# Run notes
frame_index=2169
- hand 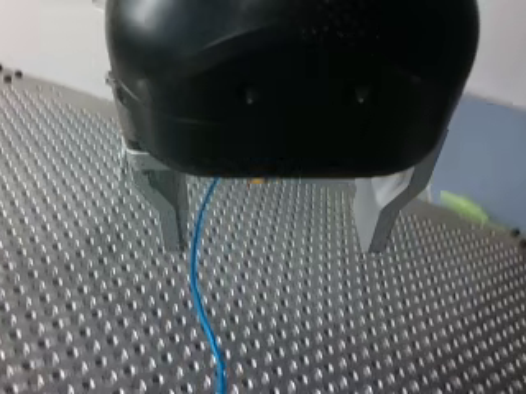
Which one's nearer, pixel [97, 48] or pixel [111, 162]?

Pixel [111, 162]

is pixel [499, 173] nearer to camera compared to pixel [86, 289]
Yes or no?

No

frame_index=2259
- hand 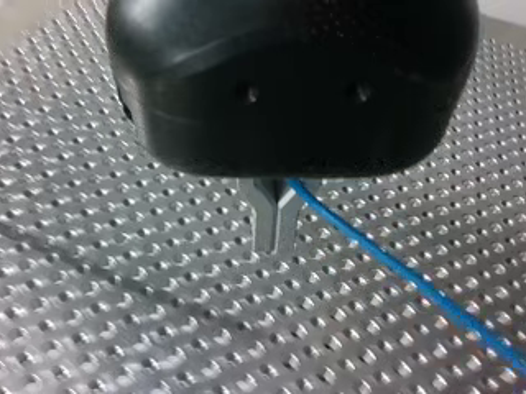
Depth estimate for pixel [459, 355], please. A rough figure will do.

30 cm

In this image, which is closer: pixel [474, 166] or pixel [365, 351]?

Pixel [365, 351]

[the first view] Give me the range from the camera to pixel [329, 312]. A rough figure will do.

44 cm

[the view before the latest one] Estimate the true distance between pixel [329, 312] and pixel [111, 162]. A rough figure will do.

29 cm

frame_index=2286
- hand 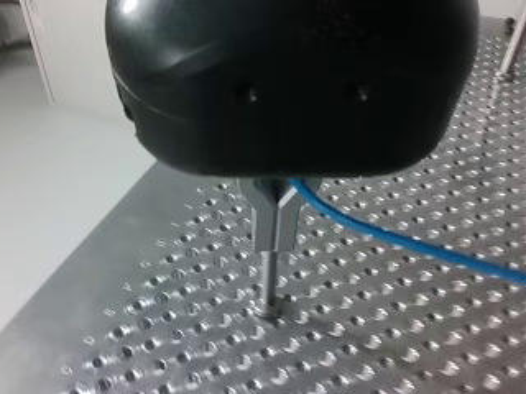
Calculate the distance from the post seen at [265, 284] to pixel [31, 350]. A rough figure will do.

13 cm

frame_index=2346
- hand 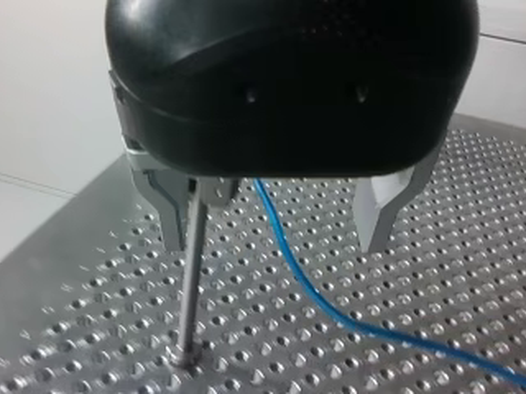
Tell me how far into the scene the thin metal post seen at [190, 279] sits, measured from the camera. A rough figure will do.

24 cm

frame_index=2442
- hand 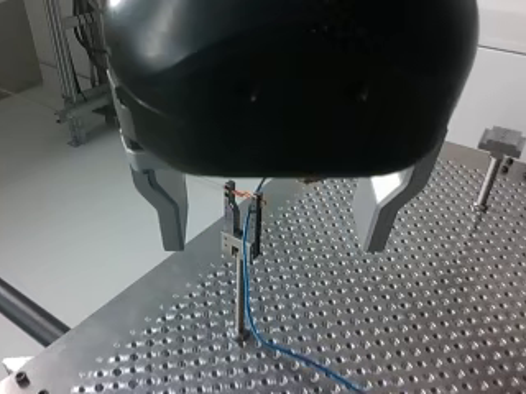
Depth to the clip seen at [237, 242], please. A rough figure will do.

40 cm

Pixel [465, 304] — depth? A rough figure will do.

52 cm

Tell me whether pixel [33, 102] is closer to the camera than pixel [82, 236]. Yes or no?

No

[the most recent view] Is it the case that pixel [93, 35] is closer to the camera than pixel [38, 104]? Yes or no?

Yes

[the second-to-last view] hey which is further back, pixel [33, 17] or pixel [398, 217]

Pixel [33, 17]

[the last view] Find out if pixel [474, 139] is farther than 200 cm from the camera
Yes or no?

No

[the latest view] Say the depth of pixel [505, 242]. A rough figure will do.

60 cm

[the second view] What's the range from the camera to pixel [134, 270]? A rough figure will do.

30 cm

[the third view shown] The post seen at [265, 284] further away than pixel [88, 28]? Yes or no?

No

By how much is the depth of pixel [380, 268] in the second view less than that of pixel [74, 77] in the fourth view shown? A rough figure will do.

99 cm

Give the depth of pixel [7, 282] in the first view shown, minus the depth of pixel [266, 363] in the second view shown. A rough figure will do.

9 cm

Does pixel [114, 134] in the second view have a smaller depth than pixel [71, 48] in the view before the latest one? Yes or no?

Yes

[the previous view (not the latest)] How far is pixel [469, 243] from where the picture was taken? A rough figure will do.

41 cm

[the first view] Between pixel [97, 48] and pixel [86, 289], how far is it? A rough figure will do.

87 cm

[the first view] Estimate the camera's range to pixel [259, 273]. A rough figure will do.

46 cm

